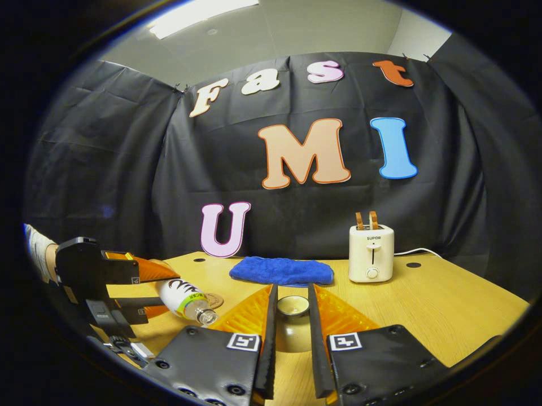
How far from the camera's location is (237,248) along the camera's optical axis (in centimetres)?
81.6

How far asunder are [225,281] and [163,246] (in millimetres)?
785

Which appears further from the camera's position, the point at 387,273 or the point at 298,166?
the point at 298,166

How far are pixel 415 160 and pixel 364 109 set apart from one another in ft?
1.135

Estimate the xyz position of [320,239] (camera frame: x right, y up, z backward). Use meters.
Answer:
(0.199, -0.172, -0.704)

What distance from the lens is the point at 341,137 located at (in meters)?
0.666

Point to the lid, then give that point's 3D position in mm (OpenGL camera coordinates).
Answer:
[289,337], at (8, -99, -86)

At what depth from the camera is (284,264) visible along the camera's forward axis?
1.840ft

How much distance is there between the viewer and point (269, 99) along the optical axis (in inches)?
33.30

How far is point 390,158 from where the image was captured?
569 millimetres

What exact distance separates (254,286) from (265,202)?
16.85 inches

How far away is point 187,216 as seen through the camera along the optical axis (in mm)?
973

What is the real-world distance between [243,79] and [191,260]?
4.290 feet

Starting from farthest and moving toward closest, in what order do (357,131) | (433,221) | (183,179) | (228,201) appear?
1. (183,179)
2. (228,201)
3. (357,131)
4. (433,221)

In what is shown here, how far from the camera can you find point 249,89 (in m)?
0.929

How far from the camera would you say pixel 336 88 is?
695 mm

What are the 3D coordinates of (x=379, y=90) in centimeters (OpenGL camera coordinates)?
(50.0, 63.8, -59.7)

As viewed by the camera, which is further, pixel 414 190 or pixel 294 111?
pixel 294 111
